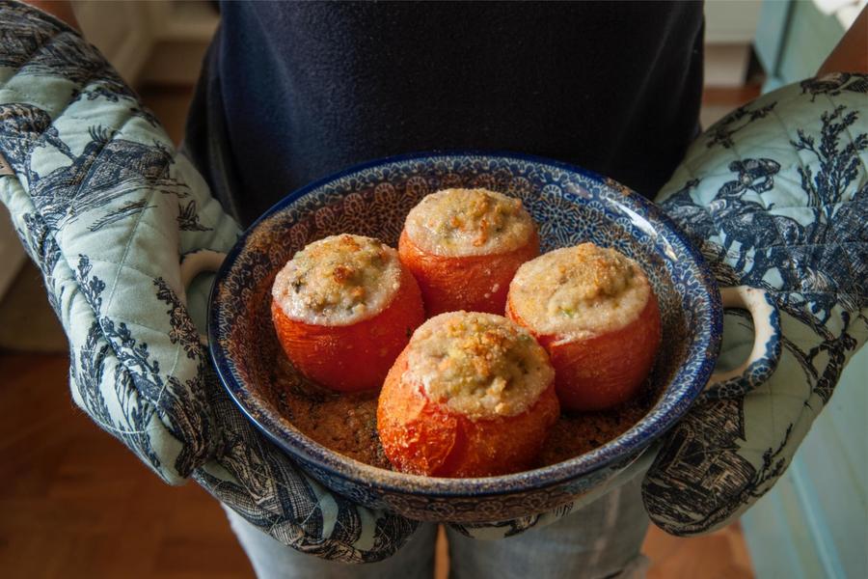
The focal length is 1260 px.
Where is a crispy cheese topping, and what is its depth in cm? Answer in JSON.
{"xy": [477, 364], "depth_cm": 57.9}
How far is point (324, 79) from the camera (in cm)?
72.5
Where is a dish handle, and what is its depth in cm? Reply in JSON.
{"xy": [760, 348], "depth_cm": 62.4}
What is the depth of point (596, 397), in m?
0.62
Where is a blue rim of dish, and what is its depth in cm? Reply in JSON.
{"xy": [470, 485], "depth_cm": 55.1}
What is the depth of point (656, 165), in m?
0.81
